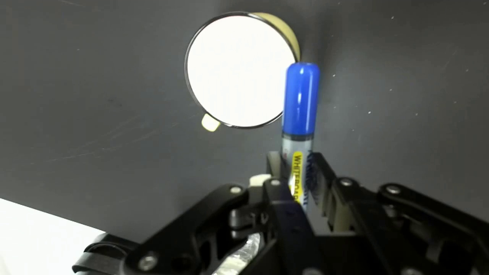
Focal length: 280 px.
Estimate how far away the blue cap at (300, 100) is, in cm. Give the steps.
Actual size ≈ 3.7 cm
Endpoints: (297, 134), (304, 63)
Size in pixels = sqrt((304 - 297)^2 + (134 - 63)^2) = 71 px
Distance = focal length * actual size / size in pixels = 280 * 3.7 / 71 = 14.6 cm
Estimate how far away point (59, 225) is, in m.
0.555
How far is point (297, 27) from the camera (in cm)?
28.1
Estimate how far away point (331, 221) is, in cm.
13.2
